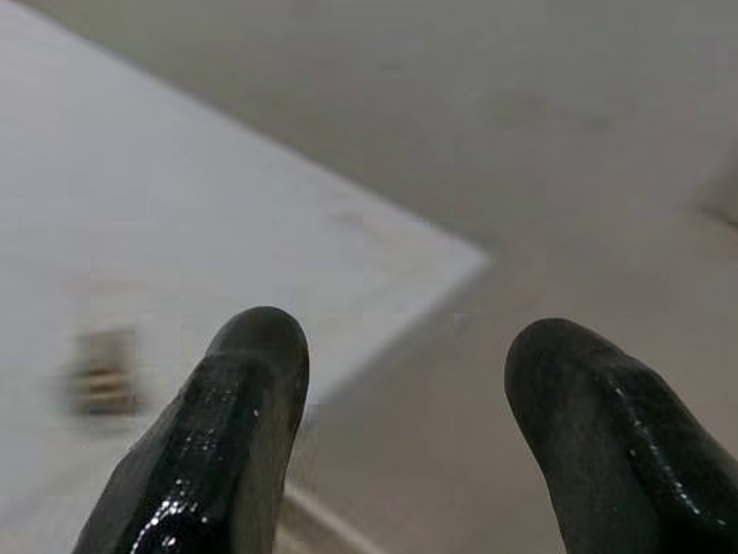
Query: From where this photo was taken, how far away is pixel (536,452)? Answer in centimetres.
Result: Approx. 9.6 cm.
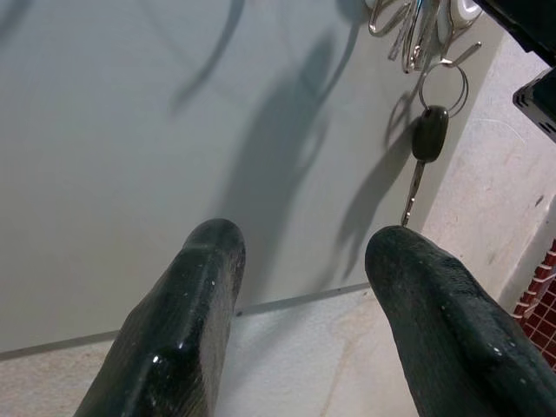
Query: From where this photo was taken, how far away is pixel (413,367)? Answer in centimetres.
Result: Approx. 7.5 cm.
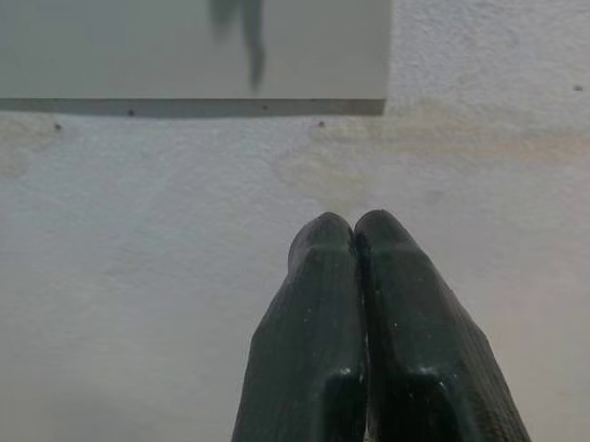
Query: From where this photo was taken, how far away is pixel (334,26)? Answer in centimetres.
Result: Approx. 20.1 cm.
